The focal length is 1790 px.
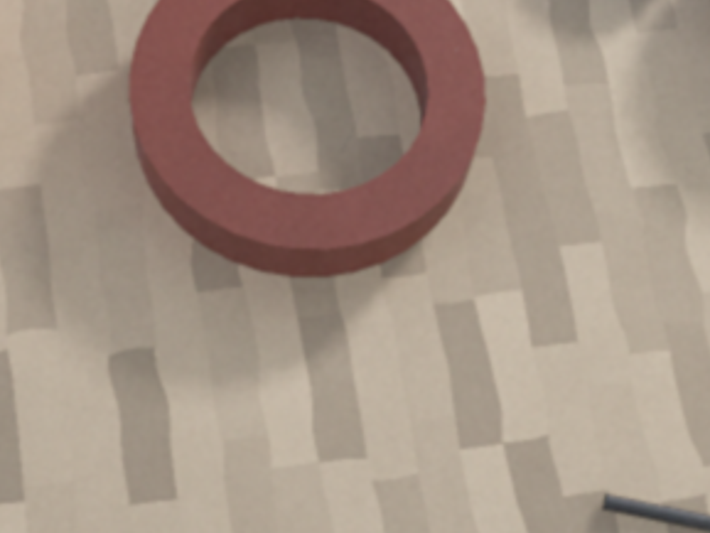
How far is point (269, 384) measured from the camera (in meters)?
0.560

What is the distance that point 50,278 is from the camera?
568mm

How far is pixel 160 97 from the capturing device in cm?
56.8

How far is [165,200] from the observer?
0.571m
